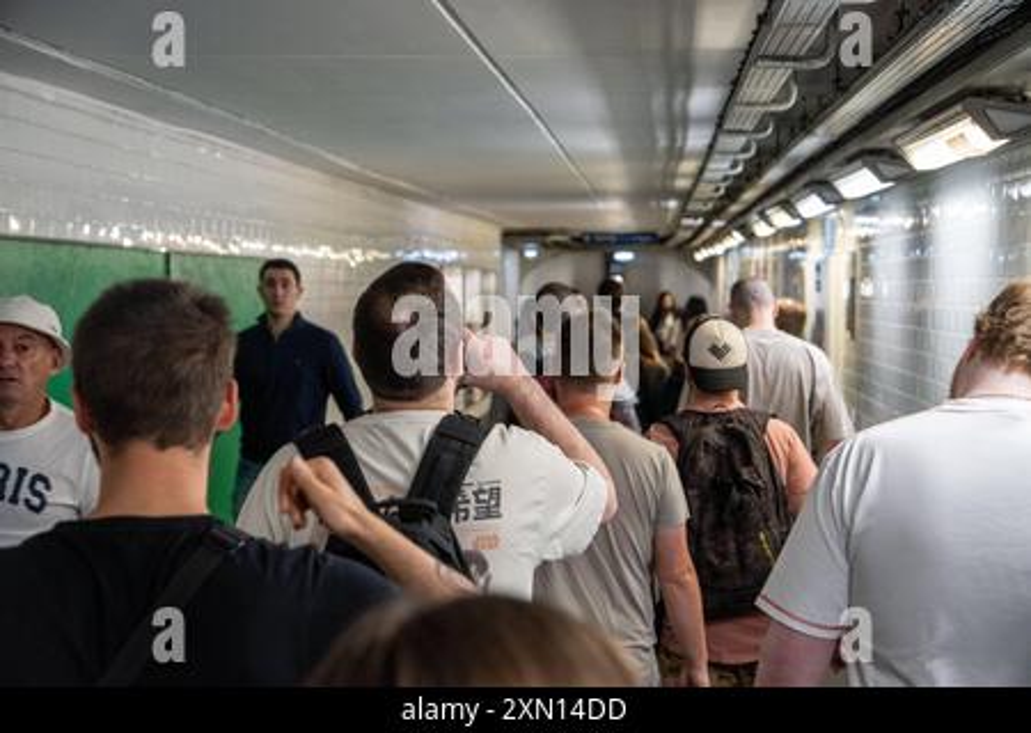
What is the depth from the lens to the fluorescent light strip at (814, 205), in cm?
819.1
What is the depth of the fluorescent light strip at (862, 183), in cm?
653.9
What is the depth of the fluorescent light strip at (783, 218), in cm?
992.2
